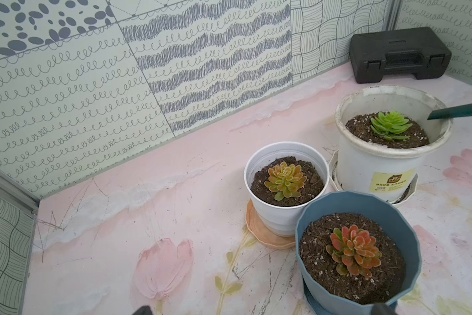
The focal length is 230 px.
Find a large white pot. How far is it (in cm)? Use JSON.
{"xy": [375, 168], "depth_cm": 35.0}
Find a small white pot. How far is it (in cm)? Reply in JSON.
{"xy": [279, 217], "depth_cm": 33.0}
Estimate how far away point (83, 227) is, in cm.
49.4
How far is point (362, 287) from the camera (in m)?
0.26
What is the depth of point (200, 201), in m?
0.49
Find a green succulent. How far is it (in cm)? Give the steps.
Location: (391, 124)
Opposite edges: (390, 111), (392, 139)
Apparent size = √((392 − 390)² + (139 − 111)²) = 28 px
True size ≈ 4.5 cm
Distance from the camera = focal length × true size / apparent size = 230 × 4.5 / 28 = 37.0 cm
